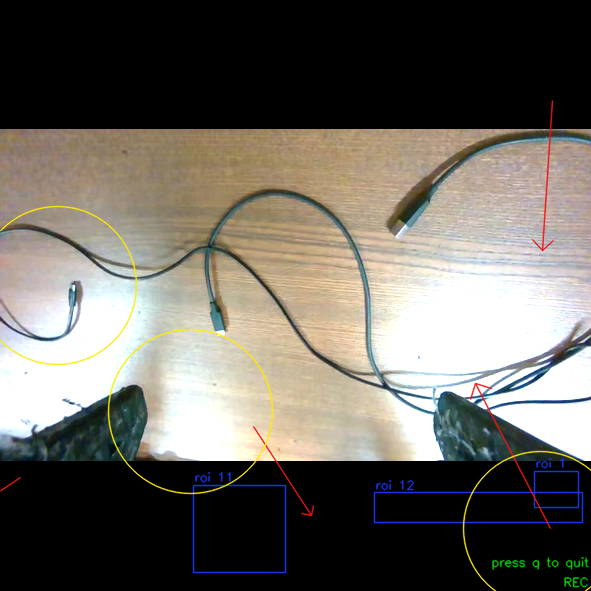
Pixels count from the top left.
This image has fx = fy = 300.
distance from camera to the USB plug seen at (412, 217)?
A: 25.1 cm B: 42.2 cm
A
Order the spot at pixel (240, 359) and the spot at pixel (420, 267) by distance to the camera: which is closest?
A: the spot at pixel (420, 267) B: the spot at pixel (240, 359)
A
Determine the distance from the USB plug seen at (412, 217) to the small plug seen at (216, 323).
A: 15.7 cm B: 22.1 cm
B
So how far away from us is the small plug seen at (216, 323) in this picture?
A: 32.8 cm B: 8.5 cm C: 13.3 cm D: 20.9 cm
A
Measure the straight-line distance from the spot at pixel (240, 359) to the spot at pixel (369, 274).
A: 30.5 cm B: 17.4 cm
B
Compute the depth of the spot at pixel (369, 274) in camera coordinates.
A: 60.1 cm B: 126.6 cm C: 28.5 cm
C
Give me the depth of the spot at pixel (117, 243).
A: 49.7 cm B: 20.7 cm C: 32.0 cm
C
